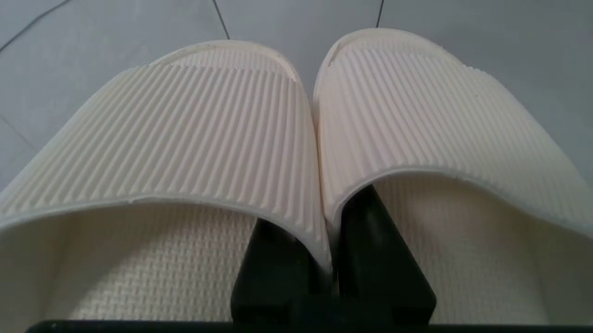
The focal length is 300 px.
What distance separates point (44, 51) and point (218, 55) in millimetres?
956

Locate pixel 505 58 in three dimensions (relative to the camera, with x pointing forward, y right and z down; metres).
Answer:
(0.279, 0.193, -0.100)

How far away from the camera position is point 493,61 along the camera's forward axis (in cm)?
28.1

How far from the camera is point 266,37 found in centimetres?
43.0

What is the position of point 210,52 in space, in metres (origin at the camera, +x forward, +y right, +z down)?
(0.187, -0.052, -0.070)

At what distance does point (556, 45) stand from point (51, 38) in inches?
43.94

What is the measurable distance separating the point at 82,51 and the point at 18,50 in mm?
205

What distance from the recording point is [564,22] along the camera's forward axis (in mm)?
283

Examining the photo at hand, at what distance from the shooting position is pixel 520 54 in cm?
27.9

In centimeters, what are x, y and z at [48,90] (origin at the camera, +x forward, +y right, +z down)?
(79.0, -64.6, -20.0)

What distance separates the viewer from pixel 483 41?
28.8cm

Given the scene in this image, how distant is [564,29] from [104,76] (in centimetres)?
89.4

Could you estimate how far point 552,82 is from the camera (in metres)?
0.264

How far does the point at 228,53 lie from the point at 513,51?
10.39 inches

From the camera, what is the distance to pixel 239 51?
18.8 cm

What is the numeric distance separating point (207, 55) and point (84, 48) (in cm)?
86.1

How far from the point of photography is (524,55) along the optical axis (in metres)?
0.278

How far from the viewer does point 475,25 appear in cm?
29.5
